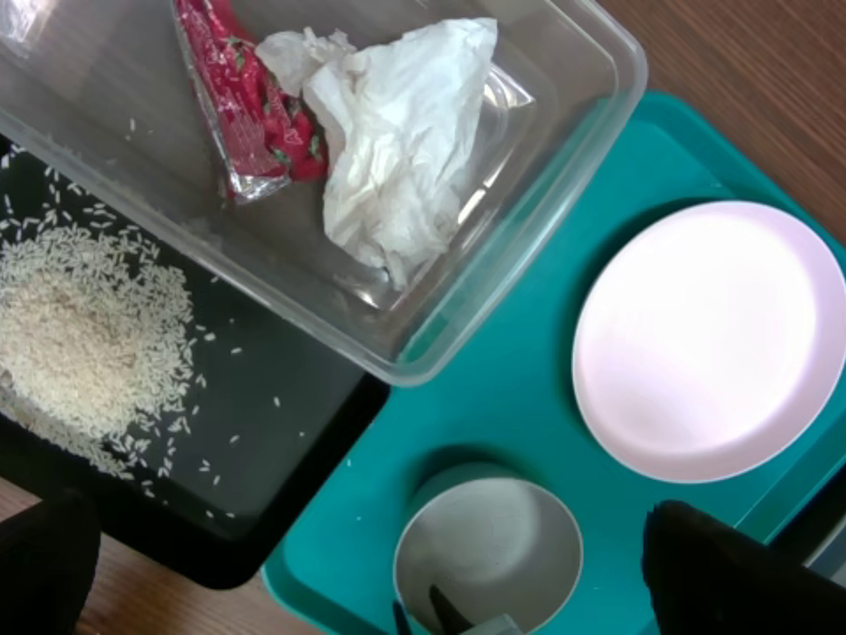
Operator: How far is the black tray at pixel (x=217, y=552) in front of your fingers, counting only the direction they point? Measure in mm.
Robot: about 206 mm
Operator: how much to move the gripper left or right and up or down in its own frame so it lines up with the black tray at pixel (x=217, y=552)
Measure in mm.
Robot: left 106 mm / down 239 mm
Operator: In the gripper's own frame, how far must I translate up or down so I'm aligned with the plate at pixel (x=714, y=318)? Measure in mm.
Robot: down 95 mm
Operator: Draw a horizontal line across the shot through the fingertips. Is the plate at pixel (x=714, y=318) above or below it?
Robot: above
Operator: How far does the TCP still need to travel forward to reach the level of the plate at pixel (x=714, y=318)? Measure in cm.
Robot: about 27.3 cm
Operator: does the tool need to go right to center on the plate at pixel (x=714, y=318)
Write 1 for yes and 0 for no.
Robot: 1
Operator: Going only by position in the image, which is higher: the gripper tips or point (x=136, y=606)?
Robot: the gripper tips
